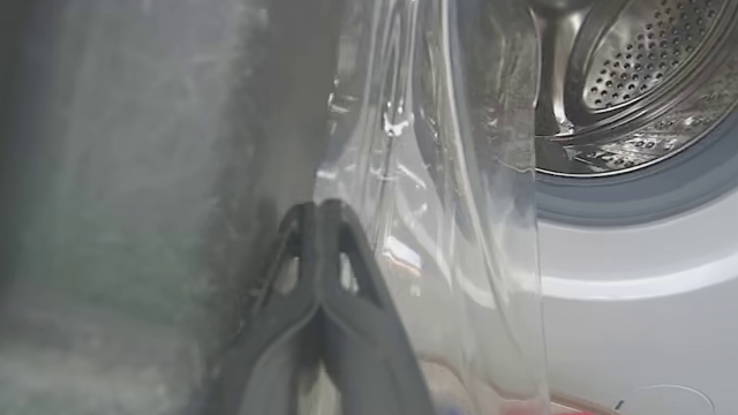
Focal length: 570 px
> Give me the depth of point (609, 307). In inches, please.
Around 24.2 inches.
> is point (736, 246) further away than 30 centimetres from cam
Yes.
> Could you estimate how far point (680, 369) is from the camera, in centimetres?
Around 64.9 centimetres.
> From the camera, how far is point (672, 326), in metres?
Around 0.617 metres.
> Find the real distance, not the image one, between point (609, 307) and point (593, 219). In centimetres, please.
Around 10.3 centimetres.
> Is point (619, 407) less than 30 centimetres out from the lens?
No.
